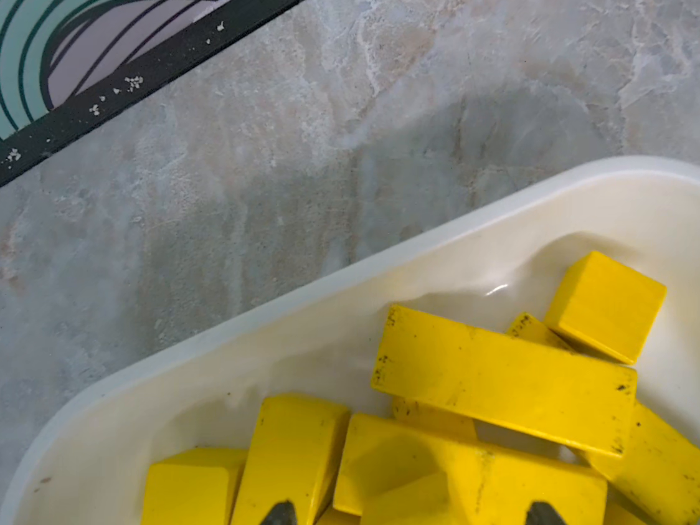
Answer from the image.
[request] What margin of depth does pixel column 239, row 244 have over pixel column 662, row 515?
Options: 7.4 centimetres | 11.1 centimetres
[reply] 7.4 centimetres
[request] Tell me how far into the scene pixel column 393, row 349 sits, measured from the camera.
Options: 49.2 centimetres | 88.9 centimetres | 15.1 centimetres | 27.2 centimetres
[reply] 15.1 centimetres
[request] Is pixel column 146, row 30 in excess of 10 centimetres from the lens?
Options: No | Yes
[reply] Yes
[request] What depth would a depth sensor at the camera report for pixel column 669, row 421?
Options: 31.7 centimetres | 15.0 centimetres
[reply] 15.0 centimetres
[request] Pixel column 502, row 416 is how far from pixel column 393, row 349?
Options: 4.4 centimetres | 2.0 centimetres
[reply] 4.4 centimetres
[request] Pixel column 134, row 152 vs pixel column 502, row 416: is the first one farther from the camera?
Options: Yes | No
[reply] Yes
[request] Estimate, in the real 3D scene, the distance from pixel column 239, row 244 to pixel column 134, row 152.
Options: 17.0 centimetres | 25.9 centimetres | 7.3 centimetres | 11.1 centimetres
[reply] 7.3 centimetres
